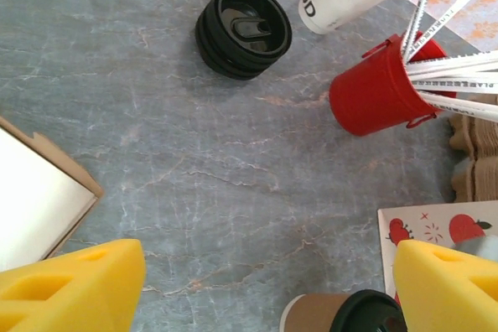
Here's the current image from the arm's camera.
Does reaching the cup seen at [344, 316] mean moving the hand left or right?
right
Given the gripper's current pointing direction, how far ahead of the fingertips is the cup seen at [344, 316]? Give it in mm. Roughly is fine. Number only.
94
In the gripper's frame, where vertically is the cup seen at [344, 316] compared with the gripper's line of pointing? Give it in mm. Roughly is fine. Number only. Positive means up.
-161
